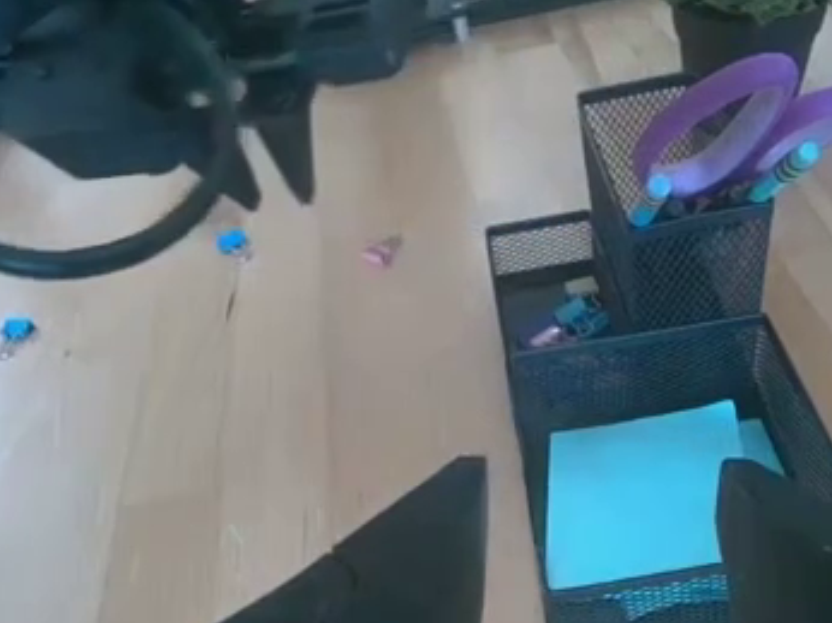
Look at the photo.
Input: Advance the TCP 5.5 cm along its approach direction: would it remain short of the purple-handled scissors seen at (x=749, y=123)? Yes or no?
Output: yes
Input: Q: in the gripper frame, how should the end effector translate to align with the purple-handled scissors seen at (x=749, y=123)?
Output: Needs 5.1 cm right and 4.6 cm up to point at the purple-handled scissors seen at (x=749, y=123).
